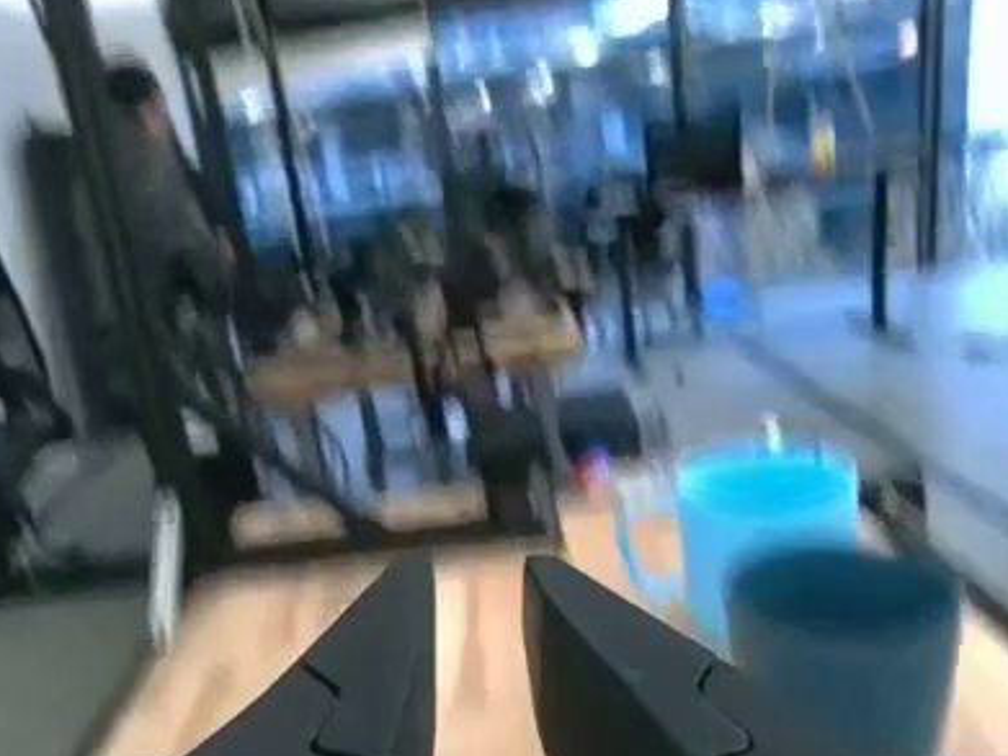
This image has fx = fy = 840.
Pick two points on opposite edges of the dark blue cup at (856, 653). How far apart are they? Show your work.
Real size ≈ 7.4 cm
Edge pixels: (730, 632), (951, 669)
Size in pixels = √((951 − 730)² + (669 − 632)²) = 224 px
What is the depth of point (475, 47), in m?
4.46
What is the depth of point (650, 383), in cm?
434.1
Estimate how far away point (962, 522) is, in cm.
258.2
